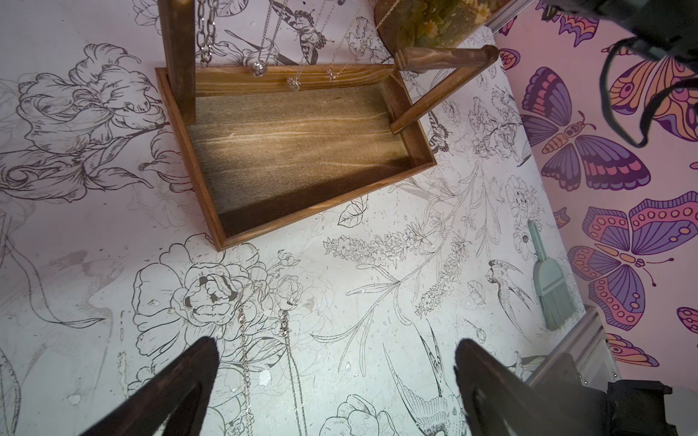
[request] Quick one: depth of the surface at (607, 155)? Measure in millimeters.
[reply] Close to 539 mm.
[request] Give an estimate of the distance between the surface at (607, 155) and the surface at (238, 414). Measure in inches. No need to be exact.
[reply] I get 32 in.
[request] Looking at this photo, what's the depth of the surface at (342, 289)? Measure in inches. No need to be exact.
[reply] That's 11 in.
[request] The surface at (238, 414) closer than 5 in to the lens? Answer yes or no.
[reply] No.
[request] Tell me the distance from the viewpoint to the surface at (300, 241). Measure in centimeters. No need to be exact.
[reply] About 27 cm.
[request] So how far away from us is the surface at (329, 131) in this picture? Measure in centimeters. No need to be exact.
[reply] Roughly 32 cm from the viewpoint.
